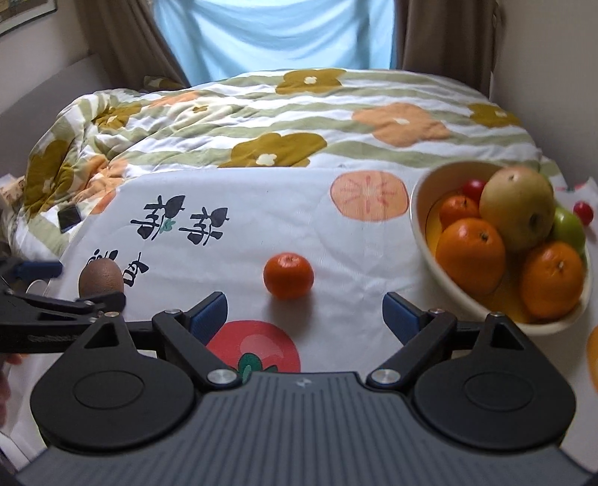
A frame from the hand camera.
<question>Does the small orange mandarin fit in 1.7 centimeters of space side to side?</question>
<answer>no</answer>
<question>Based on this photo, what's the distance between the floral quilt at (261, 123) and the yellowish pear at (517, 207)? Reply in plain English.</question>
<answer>Straight line: 78.9 centimeters.</answer>
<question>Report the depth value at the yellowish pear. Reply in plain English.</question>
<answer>I'd estimate 16.4 centimeters.</answer>
